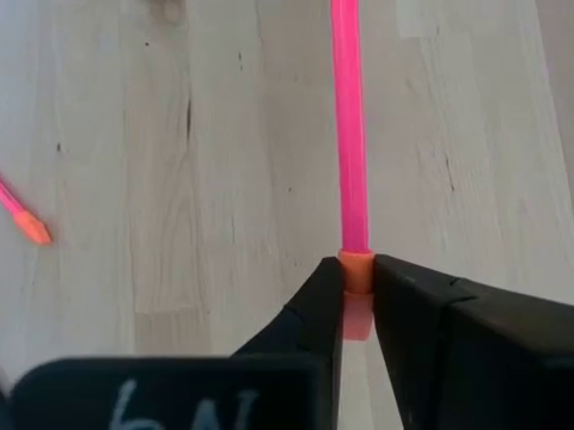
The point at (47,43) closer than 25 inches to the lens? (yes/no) Yes
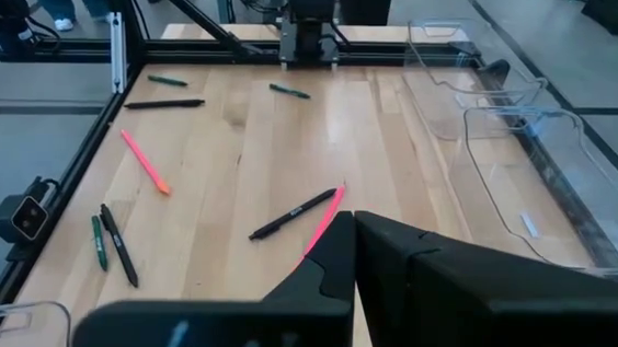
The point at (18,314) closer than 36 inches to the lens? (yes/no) Yes
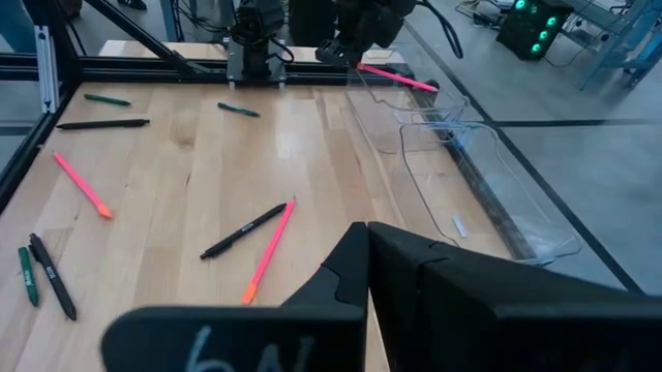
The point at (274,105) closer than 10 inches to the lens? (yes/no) No
